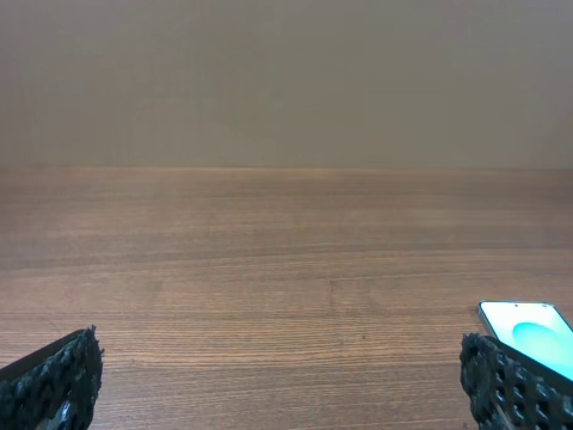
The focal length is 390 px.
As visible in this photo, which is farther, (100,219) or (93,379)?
(100,219)

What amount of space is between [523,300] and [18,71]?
68.8 centimetres

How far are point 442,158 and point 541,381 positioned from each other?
621 millimetres

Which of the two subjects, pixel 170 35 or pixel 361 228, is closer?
pixel 361 228

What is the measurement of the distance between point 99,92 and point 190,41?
0.505ft

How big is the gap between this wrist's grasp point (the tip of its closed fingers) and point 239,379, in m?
0.213

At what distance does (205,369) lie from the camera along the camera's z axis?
29.3 cm

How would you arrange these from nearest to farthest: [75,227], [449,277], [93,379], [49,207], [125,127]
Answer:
[93,379] → [449,277] → [75,227] → [49,207] → [125,127]

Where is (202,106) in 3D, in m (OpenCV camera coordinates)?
(-0.125, -0.161, 0.577)

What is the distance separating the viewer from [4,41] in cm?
51.8

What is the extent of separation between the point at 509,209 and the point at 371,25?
12.48 inches

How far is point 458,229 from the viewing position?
48.1cm

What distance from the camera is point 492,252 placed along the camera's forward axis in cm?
43.9

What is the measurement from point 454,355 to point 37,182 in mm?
585

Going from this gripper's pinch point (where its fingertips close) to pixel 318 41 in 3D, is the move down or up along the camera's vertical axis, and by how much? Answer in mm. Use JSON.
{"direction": "up", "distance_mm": 276}

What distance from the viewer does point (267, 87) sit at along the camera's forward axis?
0.568 m

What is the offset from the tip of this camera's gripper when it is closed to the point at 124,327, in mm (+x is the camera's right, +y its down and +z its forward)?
(-136, 61, 231)

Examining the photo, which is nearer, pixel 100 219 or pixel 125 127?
pixel 100 219

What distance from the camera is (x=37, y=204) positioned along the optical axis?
19.96 inches

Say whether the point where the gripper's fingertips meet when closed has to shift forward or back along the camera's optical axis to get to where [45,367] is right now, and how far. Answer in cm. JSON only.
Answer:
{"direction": "back", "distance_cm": 2.2}

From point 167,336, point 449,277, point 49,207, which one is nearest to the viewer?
point 167,336

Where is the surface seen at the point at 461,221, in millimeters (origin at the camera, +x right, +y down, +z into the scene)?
(227, 8, 499)

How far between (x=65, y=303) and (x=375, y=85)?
0.485 meters

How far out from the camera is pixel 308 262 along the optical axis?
416mm

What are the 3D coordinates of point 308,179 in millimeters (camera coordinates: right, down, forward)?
(34, -54, 594)

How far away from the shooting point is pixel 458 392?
11.06 inches

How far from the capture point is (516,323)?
33.2cm
